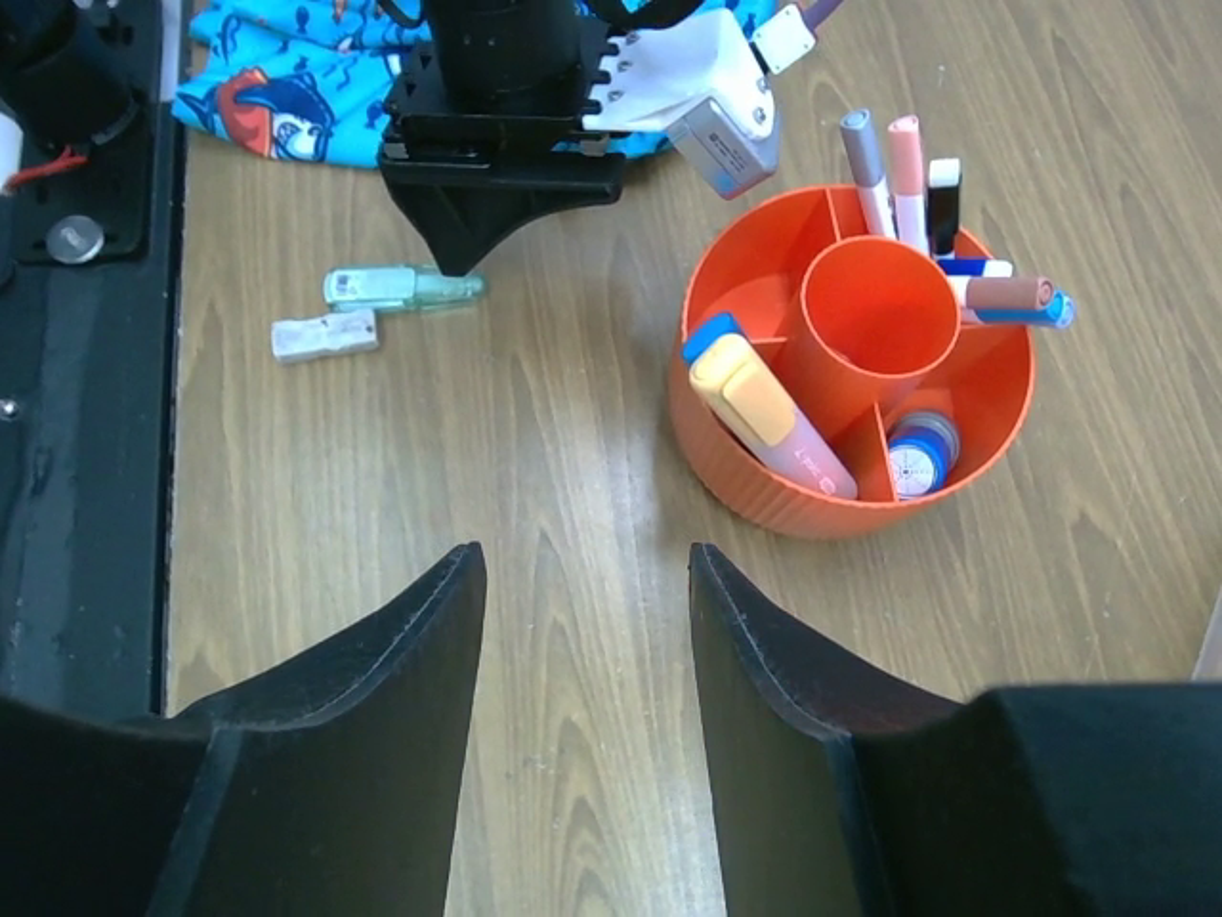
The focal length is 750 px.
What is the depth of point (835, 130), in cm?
46.1
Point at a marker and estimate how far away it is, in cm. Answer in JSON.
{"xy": [860, 134], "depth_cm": 30.3}
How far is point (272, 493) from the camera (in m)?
0.380
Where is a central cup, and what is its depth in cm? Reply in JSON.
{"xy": [871, 329], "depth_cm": 33.5}
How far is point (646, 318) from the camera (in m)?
0.418
